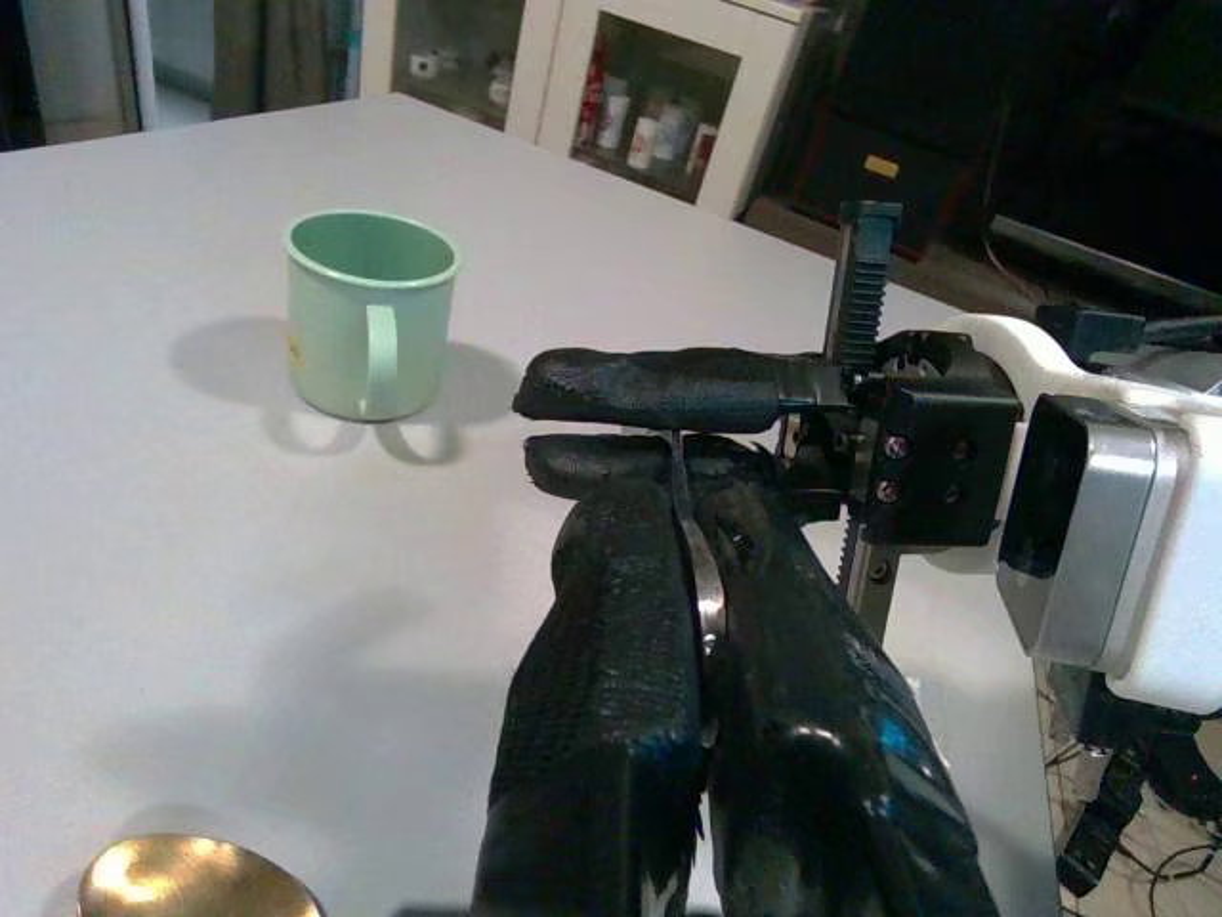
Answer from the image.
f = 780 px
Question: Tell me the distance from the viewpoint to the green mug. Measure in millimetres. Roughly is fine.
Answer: 370 millimetres.

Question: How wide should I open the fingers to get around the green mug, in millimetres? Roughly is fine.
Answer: 75 millimetres.

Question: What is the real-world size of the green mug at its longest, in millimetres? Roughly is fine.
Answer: 107 millimetres.

